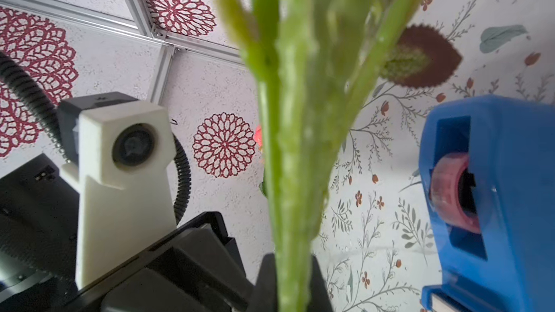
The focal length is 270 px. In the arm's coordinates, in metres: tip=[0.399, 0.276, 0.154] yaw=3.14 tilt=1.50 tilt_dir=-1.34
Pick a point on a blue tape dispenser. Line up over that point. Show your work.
Blue tape dispenser: pixel (504, 150)
Where the gripper would land: (545, 307)
Error right in the picture ≈ 0.036 m (as if seen from straight overhead; perspective puts the point's pixel left of the landing spot)
Error up in the picture ≈ 0.047 m
Picture right, in the arm's axes = (cos(yaw), sin(yaw)) = (cos(3.14), sin(3.14)) = (-1.000, 0.002)
Picture up, in the arm's axes = (-sin(yaw), cos(yaw)) = (-0.002, -1.000)
Move = error right · picture right + error up · picture up = 0.036 · (-1.000, 0.002) + 0.047 · (-0.002, -1.000) = (-0.036, -0.047) m
Target = tip + move = (0.399, 0.276) + (-0.036, -0.047) = (0.363, 0.229) m
Length of the move = √((-0.036)² + (-0.047)²) = 0.059 m
Lined up before moving (within 0.02 m)? 0.059 ≥ 0.02, so no
